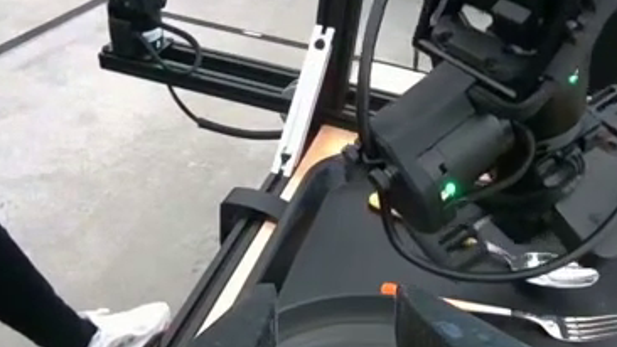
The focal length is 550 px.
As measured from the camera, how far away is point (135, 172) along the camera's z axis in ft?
6.003

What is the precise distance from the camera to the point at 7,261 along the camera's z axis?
765 millimetres

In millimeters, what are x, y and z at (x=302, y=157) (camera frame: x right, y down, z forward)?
(-7, -15, 550)

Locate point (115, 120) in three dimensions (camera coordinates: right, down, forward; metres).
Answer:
(-0.742, -0.202, 2.076)

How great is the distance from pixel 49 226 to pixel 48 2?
1.847m

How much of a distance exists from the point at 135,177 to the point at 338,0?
1.435 metres

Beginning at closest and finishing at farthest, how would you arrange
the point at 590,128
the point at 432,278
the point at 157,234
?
the point at 590,128, the point at 432,278, the point at 157,234

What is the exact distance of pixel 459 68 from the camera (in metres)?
0.287

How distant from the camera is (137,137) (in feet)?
6.551

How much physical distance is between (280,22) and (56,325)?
7.841ft

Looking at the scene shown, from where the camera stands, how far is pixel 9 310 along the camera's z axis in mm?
800

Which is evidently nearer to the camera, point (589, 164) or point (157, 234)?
point (589, 164)

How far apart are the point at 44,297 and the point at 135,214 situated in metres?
0.813

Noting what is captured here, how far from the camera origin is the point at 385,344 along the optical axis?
0.367m

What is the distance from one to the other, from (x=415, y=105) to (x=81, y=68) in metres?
2.378

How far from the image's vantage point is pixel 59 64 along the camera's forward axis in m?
2.390

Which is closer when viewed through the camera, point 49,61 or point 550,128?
point 550,128

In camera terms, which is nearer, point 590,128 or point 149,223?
point 590,128

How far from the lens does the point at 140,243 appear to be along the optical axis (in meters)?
1.568

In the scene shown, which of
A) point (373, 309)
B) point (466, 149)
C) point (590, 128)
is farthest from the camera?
point (373, 309)

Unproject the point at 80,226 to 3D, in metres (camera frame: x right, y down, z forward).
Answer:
(-0.685, 0.160, 1.596)

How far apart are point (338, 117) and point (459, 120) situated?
1.024 ft

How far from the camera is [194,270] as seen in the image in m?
1.504
